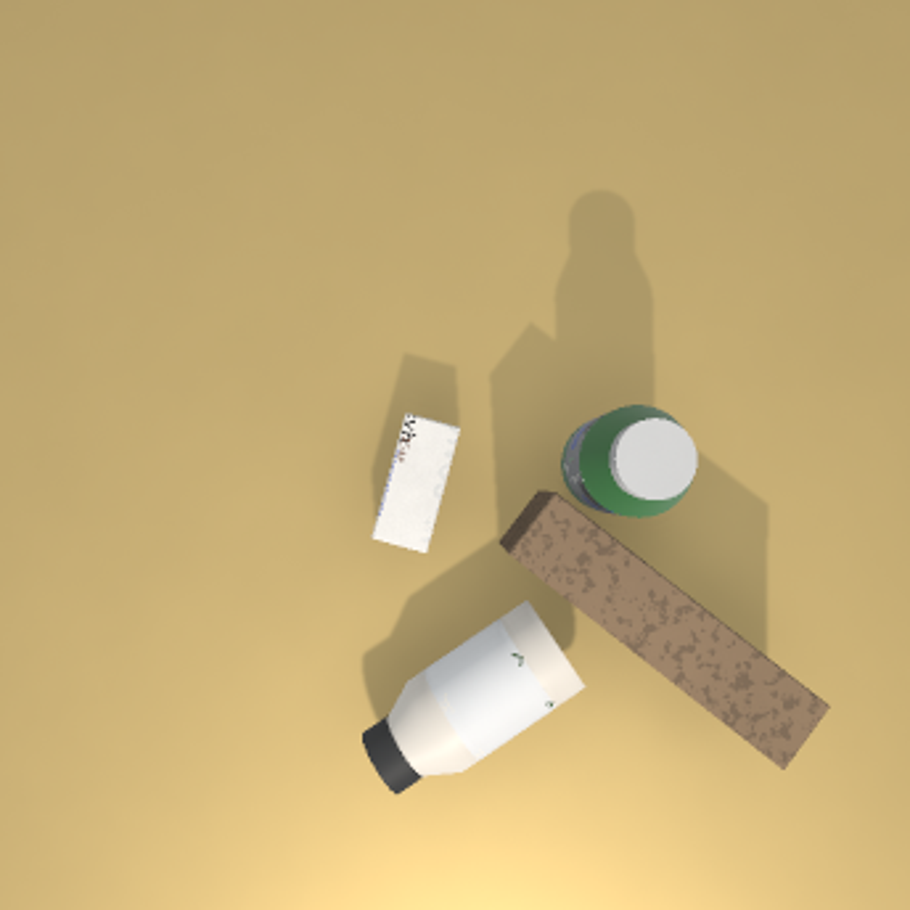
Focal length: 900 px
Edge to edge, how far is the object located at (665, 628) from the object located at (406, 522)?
0.031m
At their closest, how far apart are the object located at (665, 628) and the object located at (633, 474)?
0.008m
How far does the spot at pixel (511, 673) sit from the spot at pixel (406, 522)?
0.078m
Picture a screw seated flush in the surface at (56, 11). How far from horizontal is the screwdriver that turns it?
90°
